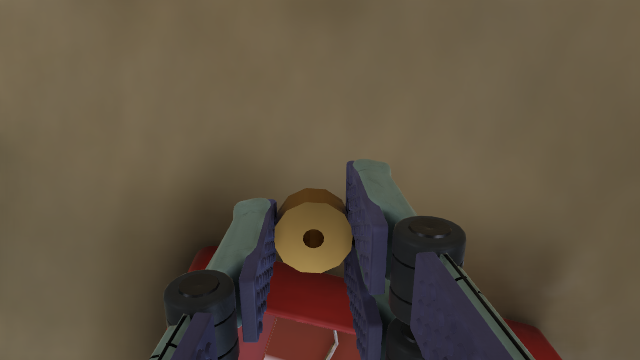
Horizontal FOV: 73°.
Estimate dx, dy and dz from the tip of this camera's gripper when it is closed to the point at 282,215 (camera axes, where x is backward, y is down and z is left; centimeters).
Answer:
(-0.4, -1.0, 0.9)

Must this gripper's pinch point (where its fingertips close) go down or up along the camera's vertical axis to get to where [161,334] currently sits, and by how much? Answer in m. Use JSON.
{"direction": "down", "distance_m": 0.067}

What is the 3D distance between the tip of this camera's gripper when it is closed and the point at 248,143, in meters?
0.094

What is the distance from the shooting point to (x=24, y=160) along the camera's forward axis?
20.8 cm

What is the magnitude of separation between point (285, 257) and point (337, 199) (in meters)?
0.025

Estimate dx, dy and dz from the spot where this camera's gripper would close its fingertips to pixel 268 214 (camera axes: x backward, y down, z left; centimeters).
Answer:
(-0.2, -1.0, 1.3)

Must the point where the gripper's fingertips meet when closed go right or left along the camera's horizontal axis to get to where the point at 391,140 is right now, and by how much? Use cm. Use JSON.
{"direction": "right", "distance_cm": 3.7}

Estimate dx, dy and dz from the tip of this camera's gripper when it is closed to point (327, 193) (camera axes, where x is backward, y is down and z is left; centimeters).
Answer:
(-1.1, -1.6, -0.5)

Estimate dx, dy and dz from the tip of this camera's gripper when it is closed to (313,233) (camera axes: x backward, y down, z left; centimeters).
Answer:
(-1.7, -0.3, 0.0)

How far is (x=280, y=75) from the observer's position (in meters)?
0.198

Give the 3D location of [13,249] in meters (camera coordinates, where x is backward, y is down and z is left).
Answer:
(-0.224, 0.036, 0.159)

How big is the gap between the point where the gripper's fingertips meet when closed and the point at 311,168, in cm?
8.9

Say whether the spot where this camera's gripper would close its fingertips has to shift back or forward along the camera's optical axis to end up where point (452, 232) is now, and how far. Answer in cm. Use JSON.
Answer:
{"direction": "back", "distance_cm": 4.1}

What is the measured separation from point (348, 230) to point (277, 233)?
22mm

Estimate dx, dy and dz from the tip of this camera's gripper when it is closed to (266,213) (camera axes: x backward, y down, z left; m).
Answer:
(-0.002, -0.010, 0.014)

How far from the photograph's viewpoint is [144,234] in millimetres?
223

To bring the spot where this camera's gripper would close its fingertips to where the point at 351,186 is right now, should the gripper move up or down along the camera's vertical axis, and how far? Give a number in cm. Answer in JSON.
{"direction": "up", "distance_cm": 1.9}

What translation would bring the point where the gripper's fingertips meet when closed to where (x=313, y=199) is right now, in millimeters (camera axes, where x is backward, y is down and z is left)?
(-4, -15, 0)

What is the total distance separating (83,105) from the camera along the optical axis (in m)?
0.200

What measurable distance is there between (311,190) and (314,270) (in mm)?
26
